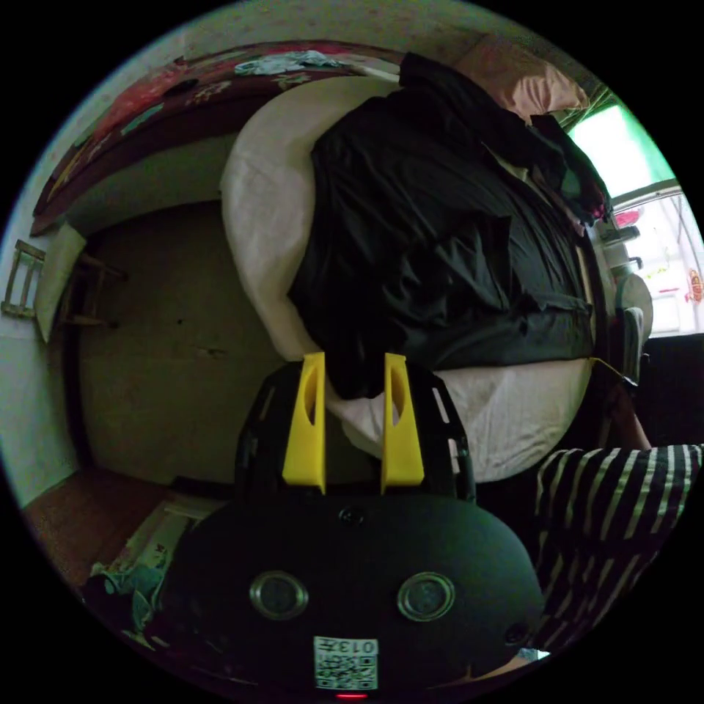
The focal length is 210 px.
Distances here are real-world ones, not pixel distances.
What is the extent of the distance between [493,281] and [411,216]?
0.478 ft

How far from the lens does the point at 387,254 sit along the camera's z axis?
0.700 feet

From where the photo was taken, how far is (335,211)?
7.81 inches

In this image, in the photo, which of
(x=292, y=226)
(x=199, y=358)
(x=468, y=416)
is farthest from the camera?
(x=199, y=358)

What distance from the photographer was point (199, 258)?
0.872 m

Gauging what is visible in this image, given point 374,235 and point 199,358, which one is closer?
point 374,235

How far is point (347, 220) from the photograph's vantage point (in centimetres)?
20.1

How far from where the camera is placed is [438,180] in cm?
23.6

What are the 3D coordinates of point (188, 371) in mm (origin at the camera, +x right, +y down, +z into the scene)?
(-890, 72, 886)

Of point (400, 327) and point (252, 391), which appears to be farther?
point (252, 391)

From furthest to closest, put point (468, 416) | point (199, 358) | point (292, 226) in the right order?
1. point (199, 358)
2. point (468, 416)
3. point (292, 226)

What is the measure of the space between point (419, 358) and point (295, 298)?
14.6 centimetres

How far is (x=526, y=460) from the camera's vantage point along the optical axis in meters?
0.300

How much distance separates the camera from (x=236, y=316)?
0.951 metres

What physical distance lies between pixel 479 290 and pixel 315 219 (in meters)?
0.216

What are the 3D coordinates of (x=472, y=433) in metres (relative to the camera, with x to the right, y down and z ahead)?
(0.165, 0.106, 0.250)

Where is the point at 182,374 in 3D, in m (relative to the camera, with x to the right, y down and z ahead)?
(-0.929, 0.088, 0.875)

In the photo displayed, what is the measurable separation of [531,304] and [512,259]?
0.275ft

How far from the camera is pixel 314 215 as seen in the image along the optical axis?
0.196m

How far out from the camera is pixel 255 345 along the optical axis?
973mm

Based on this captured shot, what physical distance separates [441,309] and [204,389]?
115.2cm

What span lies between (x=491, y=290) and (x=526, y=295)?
0.107 meters
